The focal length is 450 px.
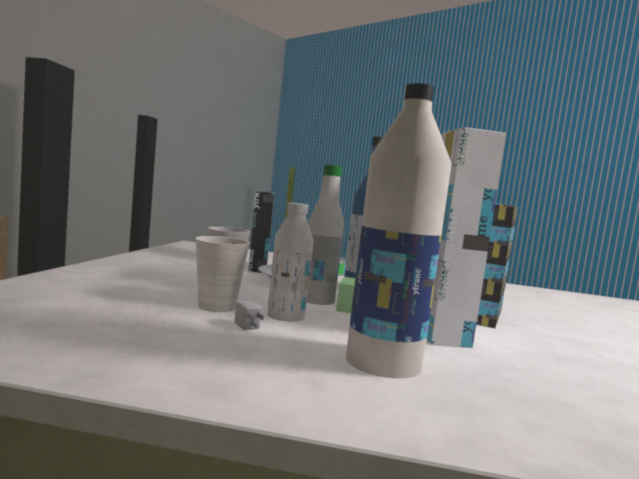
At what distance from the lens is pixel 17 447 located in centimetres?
164.9

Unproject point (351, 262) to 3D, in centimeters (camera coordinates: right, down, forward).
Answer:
(6.2, 4.4, 86.5)

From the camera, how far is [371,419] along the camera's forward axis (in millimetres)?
385

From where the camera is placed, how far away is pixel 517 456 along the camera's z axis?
0.353 meters

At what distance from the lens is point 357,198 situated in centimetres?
85.7

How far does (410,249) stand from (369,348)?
11.5cm

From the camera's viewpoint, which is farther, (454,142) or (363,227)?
(454,142)

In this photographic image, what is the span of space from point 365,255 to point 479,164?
0.702 ft

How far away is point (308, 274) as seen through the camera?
2.124 feet

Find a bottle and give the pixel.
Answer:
(399, 243)

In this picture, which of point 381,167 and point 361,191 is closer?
point 381,167

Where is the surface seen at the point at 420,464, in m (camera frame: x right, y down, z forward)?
(0.074, 0.165, 0.331)

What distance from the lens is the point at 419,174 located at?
454 millimetres

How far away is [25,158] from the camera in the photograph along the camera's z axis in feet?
7.238

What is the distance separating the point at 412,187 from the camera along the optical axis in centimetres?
45.6

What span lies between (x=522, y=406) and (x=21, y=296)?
0.636m

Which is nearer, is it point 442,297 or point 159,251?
point 442,297

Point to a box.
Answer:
[260, 231]

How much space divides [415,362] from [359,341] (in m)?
0.064
